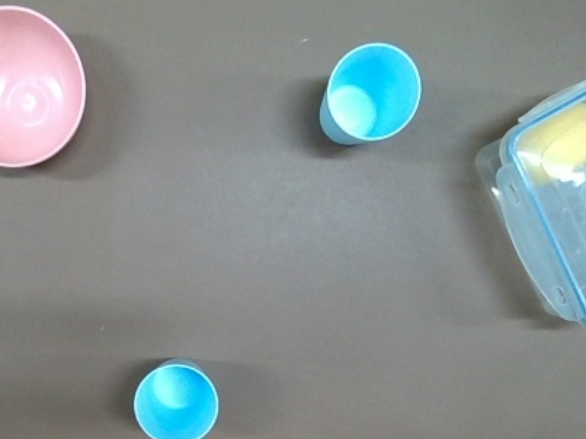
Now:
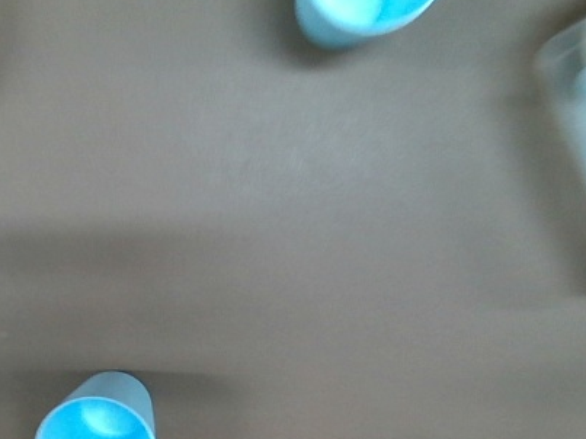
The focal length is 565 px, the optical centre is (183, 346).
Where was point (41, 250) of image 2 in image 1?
[136, 269]
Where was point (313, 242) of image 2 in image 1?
[326, 272]
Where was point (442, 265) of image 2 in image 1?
[415, 292]
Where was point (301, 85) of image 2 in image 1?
[321, 167]
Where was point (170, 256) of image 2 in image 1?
[227, 277]
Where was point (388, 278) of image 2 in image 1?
[378, 299]
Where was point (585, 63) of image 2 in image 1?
[501, 164]
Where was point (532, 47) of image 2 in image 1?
[472, 151]
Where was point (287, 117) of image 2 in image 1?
[311, 187]
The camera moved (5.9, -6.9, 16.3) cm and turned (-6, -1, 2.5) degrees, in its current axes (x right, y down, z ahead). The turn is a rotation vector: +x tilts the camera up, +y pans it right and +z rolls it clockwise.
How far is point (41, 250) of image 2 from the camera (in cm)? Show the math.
Match in image 1: (136, 269)
Lens distortion: small
Without the rotation = (136, 269) rotated by (6, 1, -2.5) degrees = (140, 210)
Disparity in x = 140 - 41 = 99 px
Pixels from centre = 140 - 183 = -43 px
Depth = (focal length * move right - pixels from centre * move ahead) / disparity = (565 * 5.9 - (-43) * 16.3) / 99 = (3333.5 - (-700.9)) / 99 = 4034.4 / 99 = 40.8 cm
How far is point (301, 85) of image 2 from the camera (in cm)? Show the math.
Match in image 1: (321, 167)
Lens distortion: small
Without the rotation = (321, 167) rotated by (6, 1, -2.5) degrees = (328, 92)
Disparity in x = 328 - 301 = 27 px
Pixels from centre = 328 - 183 = 145 px
Depth = (focal length * move right - pixels from centre * move ahead) / disparity = (565 * 5.9 - 145 * 16.3) / 27 = (3333.5 - 2363.5) / 27 = 970 / 27 = 35.9 cm
